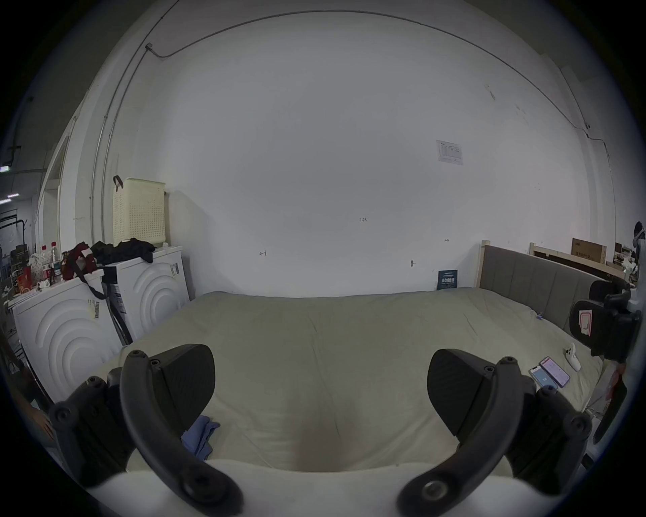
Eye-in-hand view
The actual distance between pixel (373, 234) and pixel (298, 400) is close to 38.5 inches.
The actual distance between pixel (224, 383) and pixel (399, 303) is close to 35.9 inches.
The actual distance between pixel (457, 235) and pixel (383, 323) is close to 34.7 inches.
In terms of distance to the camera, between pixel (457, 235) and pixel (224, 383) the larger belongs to pixel (457, 235).
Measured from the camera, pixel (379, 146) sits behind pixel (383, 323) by 9.8 inches.
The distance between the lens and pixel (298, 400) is 16.0 inches.
